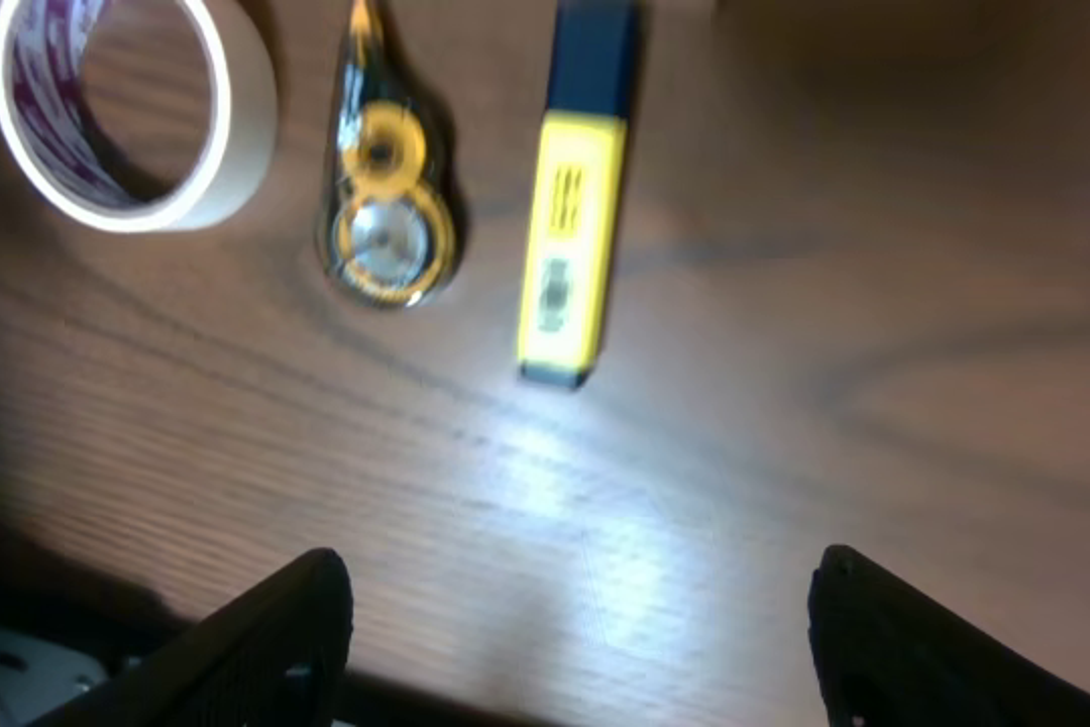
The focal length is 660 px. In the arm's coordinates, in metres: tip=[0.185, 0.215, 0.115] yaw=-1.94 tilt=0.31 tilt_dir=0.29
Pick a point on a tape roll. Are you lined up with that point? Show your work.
Tape roll: at (41, 29)
Going straight down, the gripper lands at: (652, 396)
Error right in the picture ≈ -0.202 m
Error up in the picture ≈ 0.119 m
Picture right, in the arm's axes = (cos(yaw), sin(yaw)) = (cos(-1.94), sin(-1.94)) = (-0.361, -0.933)
Picture up, in the arm's axes = (-sin(yaw), cos(yaw)) = (0.933, -0.361)
Move = error right · picture right + error up · picture up = -0.202 · (-0.361, -0.933) + 0.119 · (0.933, -0.361) = (0.184, 0.146) m
Target = tip + move = (0.185, 0.215) + (0.184, 0.146) = (0.369, 0.361) m
Distance to move = √(0.184² + 0.146²) = 0.235 m
Lined up (within 0.02 m)? 0.235 ≥ 0.02, so no
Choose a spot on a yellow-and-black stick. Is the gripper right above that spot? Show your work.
Yellow-and-black stick: at (566, 299)
Going straight down, the gripper lands at: (652, 396)
Error right in the picture ≈ -0.026 m
Error up in the picture ≈ 0.033 m
Picture right, in the arm's axes = (cos(yaw), sin(yaw)) = (cos(-1.94), sin(-1.94)) = (-0.361, -0.933)
Picture up, in the arm's axes = (-sin(yaw), cos(yaw)) = (0.933, -0.361)
Move = error right · picture right + error up · picture up = -0.026 · (-0.361, -0.933) + 0.033 · (0.933, -0.361) = (0.040, 0.012) m
Target = tip + move = (0.185, 0.215) + (0.040, 0.012) = (0.225, 0.227) m
Distance to move = √(0.040² + 0.012²) = 0.042 m
Lined up (within 0.02 m)? 0.042 ≥ 0.02, so no
